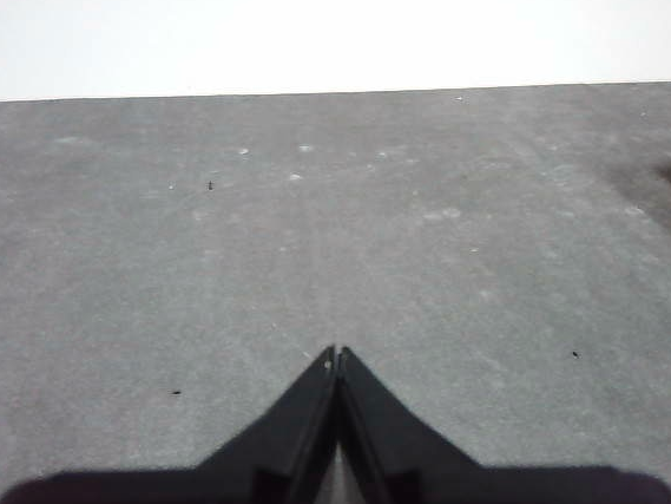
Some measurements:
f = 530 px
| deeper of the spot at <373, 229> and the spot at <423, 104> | spot at <423, 104> |
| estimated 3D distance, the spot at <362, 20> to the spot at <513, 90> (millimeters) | 224 |
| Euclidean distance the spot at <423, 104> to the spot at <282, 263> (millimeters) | 389 |
